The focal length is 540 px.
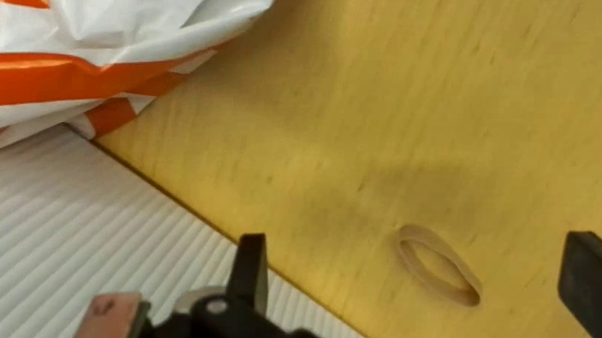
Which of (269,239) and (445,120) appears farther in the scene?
(269,239)

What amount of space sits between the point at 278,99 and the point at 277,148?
0.087 ft

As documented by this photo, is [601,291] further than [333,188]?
No

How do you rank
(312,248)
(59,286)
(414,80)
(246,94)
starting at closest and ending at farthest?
(59,286)
(414,80)
(246,94)
(312,248)

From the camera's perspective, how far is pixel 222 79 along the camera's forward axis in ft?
0.919

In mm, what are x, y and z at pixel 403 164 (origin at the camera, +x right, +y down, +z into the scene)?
(52, -2, 273)

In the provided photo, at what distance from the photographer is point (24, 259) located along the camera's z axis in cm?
22.7

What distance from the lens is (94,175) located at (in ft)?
0.935

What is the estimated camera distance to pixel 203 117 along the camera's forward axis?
29.1 centimetres

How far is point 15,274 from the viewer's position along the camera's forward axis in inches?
8.66

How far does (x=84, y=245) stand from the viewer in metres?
0.250

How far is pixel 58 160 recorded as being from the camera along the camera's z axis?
0.912ft

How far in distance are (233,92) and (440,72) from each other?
104 mm

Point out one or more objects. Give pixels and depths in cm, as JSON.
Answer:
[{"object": "table", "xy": [551, 145], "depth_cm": 25.1}]

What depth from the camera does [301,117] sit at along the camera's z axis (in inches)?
10.92

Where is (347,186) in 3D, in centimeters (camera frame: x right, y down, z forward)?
(2.5, 0.9, 28.6)

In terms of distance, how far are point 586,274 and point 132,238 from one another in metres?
0.205

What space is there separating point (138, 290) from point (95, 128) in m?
0.098
